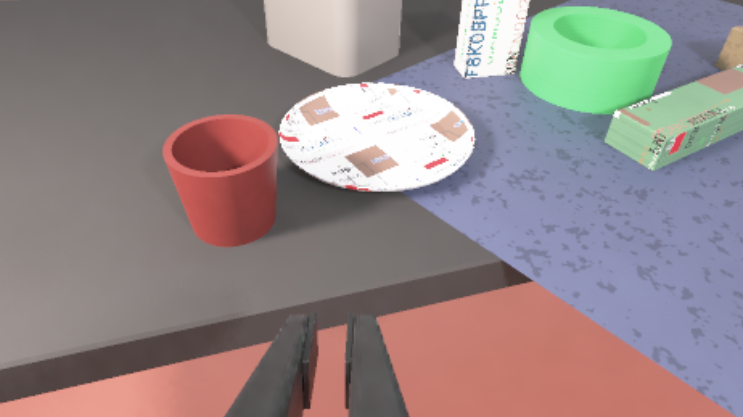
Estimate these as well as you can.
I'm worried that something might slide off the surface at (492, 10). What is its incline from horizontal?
90°
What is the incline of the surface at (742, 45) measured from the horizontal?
90°
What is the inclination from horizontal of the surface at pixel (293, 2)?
90°
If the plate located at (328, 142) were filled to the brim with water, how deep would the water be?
1.0 cm
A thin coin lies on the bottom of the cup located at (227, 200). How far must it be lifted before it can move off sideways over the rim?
5.3 cm
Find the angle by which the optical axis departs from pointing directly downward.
49°
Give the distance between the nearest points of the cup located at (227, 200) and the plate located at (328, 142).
2.6 cm
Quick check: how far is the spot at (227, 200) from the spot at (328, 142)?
12.4 cm
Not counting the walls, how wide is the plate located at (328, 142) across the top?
14.0 cm
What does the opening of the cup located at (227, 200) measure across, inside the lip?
5.3 cm
